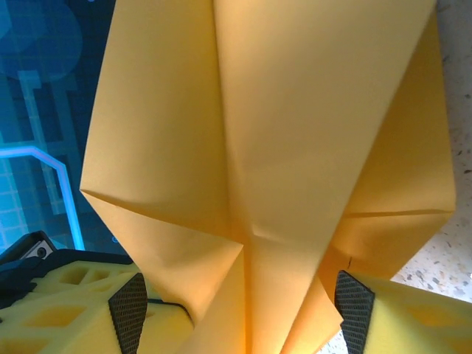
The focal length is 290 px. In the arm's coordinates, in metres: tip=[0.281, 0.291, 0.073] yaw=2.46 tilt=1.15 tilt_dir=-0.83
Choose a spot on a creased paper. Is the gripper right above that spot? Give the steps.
Creased paper: pixel (258, 133)
Where the gripper would land: (276, 276)
Gap right in the picture ≈ -0.004 m
Gap up in the picture ≈ 0.048 m
Picture right, in the arm's axes = (cos(yaw), sin(yaw)) = (cos(2.46), sin(2.46)) = (-0.777, 0.630)
Picture up, in the arm's axes = (-sin(yaw), cos(yaw)) = (-0.630, -0.777)
Move = gap right × picture right + gap up × picture up = -0.004 × (-0.777, 0.630) + 0.048 × (-0.630, -0.777) = (-0.027, -0.040) m
Target = tip + move = (0.281, 0.291) + (-0.027, -0.040) = (0.254, 0.251) m
Distance to move = √((-0.027)² + (-0.040)²) = 0.048 m
Lined up (within 0.02 m)? 0.048 ≥ 0.02, so no
